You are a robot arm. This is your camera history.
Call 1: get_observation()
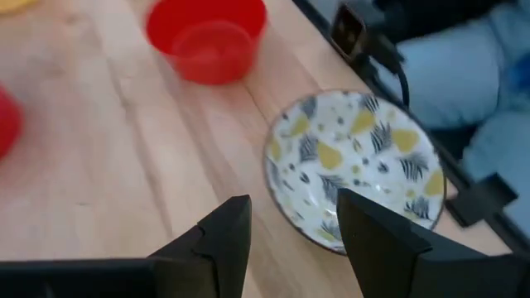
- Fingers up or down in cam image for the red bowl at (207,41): up
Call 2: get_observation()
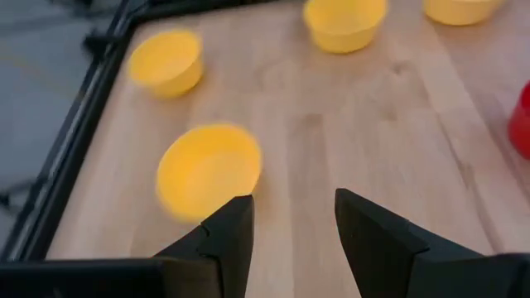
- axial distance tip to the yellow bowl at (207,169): 207 mm
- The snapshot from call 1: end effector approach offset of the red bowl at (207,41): 232 mm
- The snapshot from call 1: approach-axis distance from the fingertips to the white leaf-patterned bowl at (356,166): 111 mm
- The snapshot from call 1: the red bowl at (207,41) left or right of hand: left
